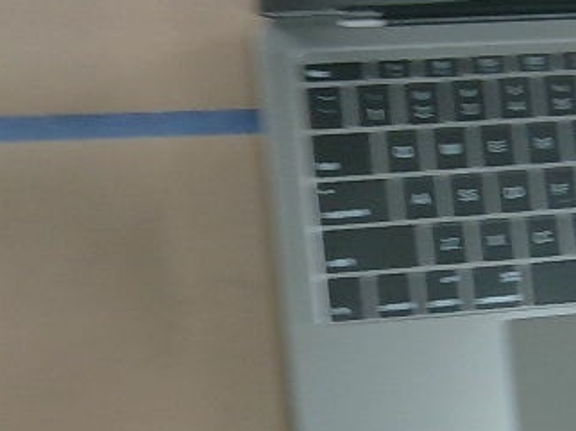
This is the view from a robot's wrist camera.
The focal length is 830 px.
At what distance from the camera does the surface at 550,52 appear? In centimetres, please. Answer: 33.7
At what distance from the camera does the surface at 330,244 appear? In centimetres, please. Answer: 32.4
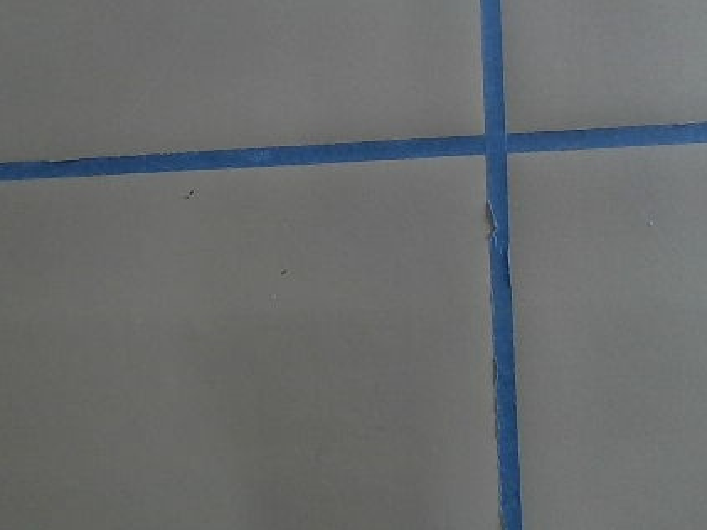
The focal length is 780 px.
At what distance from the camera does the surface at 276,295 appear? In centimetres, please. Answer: 39.8
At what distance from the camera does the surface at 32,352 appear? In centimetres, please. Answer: 42.0
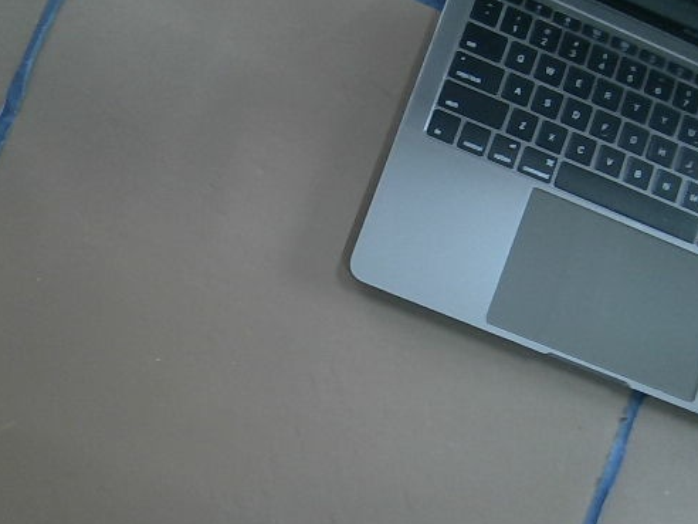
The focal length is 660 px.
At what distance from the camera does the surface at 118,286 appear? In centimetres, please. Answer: 36.1
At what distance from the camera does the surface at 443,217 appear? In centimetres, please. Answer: 38.8
